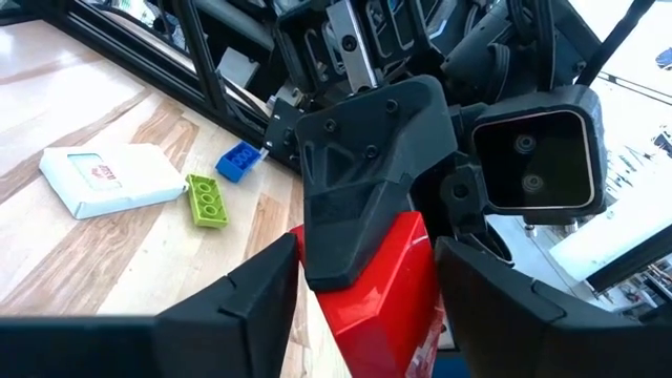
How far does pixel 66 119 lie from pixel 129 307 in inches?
8.19

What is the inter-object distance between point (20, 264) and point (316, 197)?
230 millimetres

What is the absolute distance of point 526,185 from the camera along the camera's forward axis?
0.517ft

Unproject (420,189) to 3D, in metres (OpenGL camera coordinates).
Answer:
(0.039, 0.000, -0.157)

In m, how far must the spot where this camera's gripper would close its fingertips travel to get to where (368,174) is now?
0.024

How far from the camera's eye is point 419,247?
0.093 meters

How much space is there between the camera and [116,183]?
284 millimetres

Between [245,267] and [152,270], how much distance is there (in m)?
0.234

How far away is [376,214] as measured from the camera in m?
0.092

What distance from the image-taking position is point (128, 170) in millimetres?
304

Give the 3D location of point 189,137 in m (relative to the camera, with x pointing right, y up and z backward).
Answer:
(-0.186, 0.068, -0.434)

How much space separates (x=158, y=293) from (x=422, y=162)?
236 millimetres

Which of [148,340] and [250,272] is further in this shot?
[250,272]

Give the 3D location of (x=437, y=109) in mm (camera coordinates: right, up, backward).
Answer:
(36, 29, -122)

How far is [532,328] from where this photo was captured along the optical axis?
0.061 metres

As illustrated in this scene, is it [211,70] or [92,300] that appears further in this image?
[211,70]

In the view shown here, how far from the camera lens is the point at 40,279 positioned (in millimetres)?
218

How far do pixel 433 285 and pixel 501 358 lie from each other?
0.094 feet

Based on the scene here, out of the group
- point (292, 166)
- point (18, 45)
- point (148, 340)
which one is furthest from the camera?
point (292, 166)

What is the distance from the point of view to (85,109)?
352 millimetres

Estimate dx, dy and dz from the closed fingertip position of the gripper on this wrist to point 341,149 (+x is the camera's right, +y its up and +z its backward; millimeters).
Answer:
(-8, 35, -26)

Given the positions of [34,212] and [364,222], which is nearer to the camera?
[364,222]

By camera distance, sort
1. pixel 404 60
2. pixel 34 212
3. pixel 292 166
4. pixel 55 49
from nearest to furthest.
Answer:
pixel 404 60
pixel 34 212
pixel 55 49
pixel 292 166

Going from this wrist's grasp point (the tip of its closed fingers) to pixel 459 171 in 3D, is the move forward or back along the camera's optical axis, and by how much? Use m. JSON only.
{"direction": "forward", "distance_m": 0.041}

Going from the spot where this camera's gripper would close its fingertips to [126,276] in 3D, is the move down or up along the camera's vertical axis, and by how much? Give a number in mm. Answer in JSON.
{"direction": "down", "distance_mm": 46}

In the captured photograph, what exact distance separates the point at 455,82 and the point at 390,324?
17.3cm

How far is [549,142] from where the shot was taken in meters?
0.147
